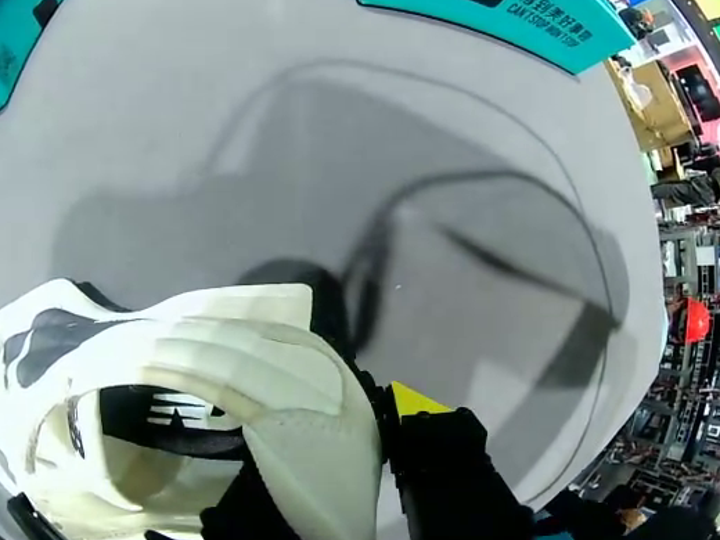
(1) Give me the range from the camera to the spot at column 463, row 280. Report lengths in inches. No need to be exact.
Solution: 8
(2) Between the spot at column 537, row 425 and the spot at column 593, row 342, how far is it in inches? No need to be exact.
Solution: 5
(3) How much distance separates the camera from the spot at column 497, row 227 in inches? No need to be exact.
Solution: 9
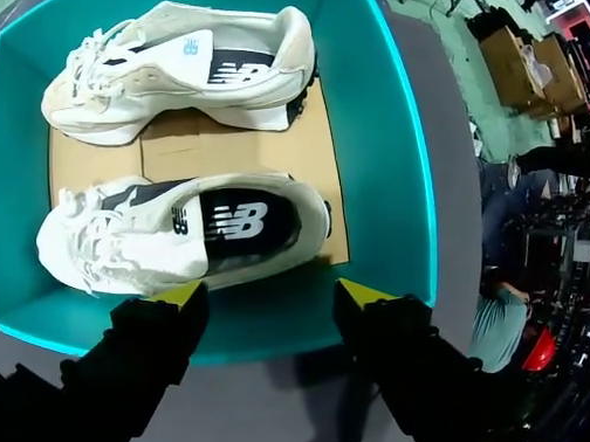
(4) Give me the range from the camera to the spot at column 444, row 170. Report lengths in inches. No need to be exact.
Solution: 12
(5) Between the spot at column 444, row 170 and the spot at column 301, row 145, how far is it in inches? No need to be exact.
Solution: 9
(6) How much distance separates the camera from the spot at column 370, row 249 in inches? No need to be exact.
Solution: 9
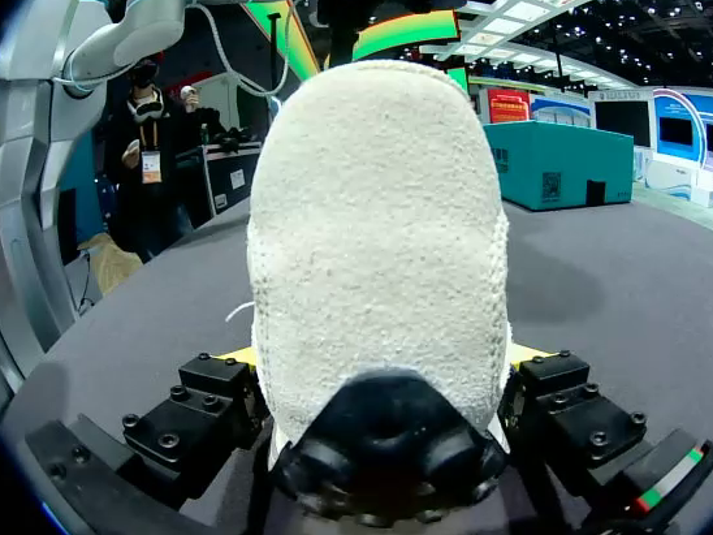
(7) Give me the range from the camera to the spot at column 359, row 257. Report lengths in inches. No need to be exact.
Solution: 2
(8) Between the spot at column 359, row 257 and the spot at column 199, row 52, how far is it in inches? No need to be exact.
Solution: 249
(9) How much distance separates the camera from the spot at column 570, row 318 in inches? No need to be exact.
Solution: 5
